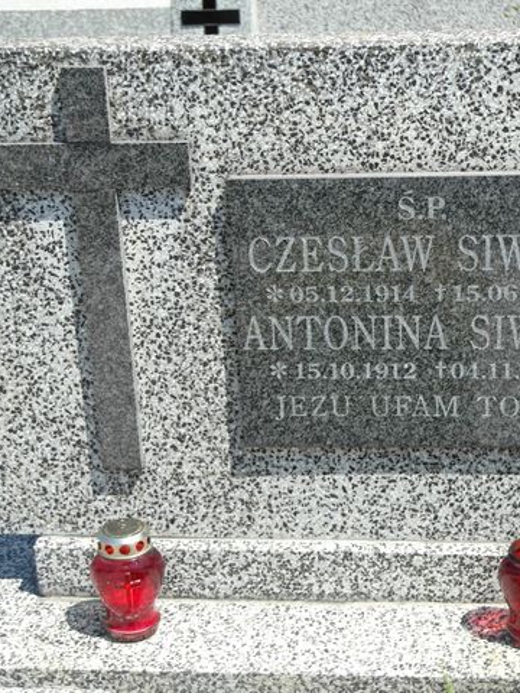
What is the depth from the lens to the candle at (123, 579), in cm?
143.1
